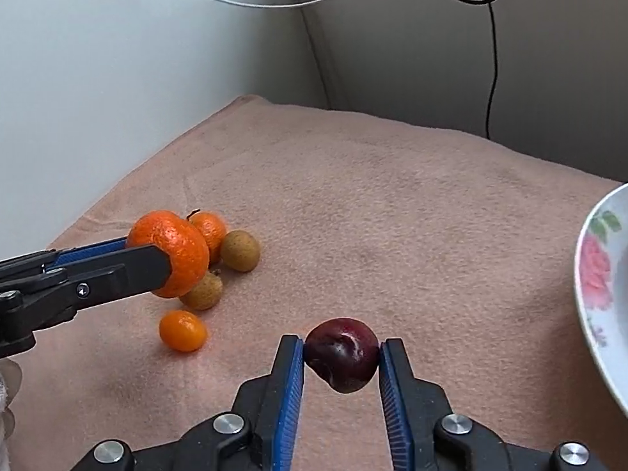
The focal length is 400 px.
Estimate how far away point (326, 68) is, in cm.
52.0
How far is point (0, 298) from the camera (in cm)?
8.7
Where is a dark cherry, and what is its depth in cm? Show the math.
Pixel: (342, 349)
Edge pixels: (318, 325), (370, 378)
Span in pixels = √((370 - 318)² + (378 - 325)²) = 74 px
Actual span ≈ 2.3 cm
Distance = focal length · actual span / span in pixels = 400 · 2.3 / 74 = 12.4 cm
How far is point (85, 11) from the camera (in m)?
0.264
